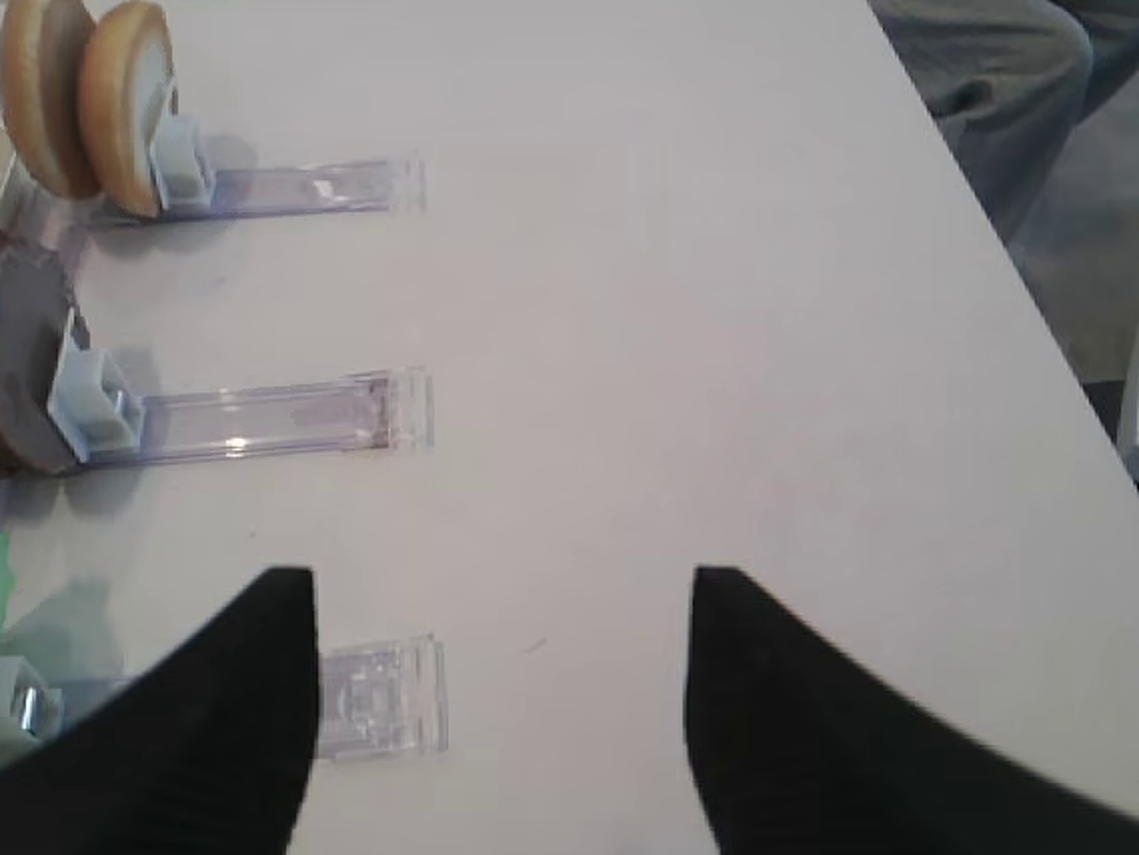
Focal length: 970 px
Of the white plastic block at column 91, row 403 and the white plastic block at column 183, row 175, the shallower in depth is the white plastic block at column 91, row 403.
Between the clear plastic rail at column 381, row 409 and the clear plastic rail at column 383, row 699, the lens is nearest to the clear plastic rail at column 383, row 699.
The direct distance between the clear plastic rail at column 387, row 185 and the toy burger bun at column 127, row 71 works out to 13.4 centimetres.
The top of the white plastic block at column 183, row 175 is 4.3 centimetres above the table.
